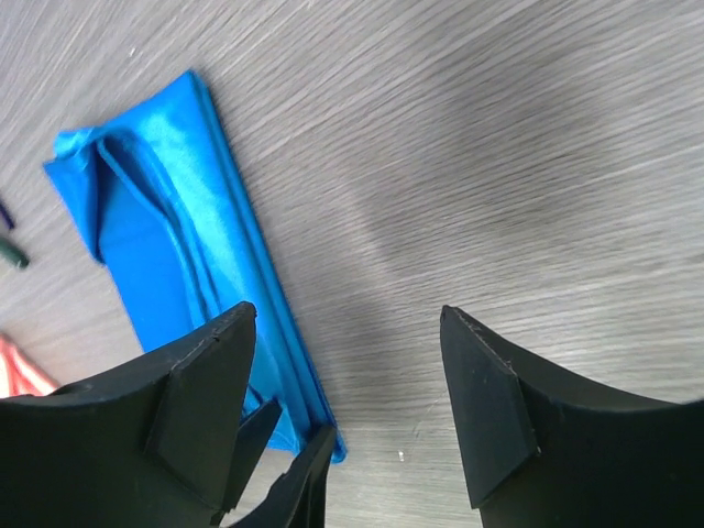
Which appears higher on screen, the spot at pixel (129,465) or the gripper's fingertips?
the gripper's fingertips
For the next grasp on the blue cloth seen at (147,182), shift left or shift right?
left
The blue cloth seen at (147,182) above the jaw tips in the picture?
yes
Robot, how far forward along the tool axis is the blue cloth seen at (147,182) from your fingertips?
12.4 cm
